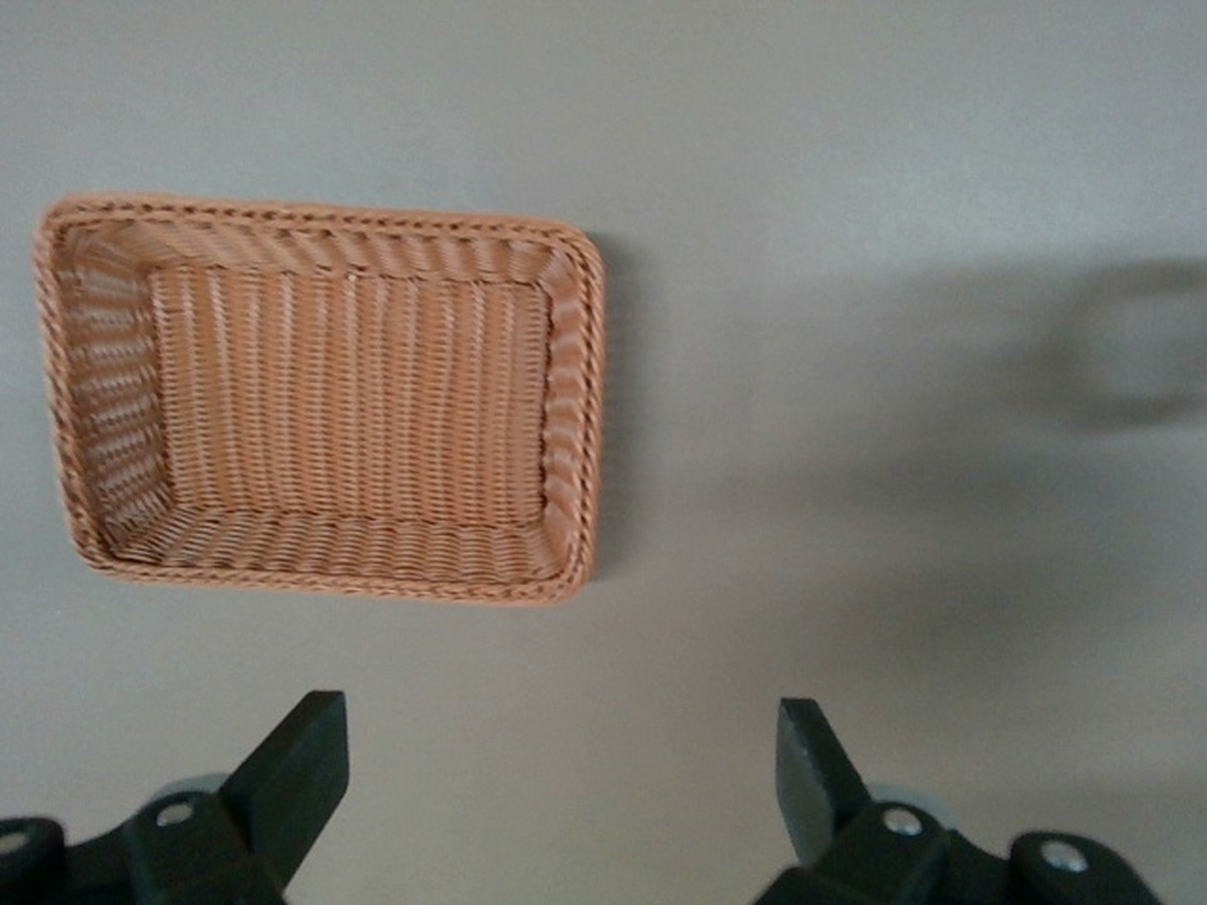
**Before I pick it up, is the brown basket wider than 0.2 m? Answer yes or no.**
Yes

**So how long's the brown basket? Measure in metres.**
0.344 m

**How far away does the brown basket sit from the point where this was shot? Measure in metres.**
0.511 m

